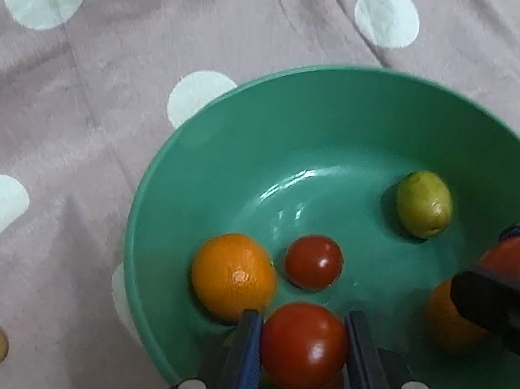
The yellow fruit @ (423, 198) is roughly 0.034 metres across.
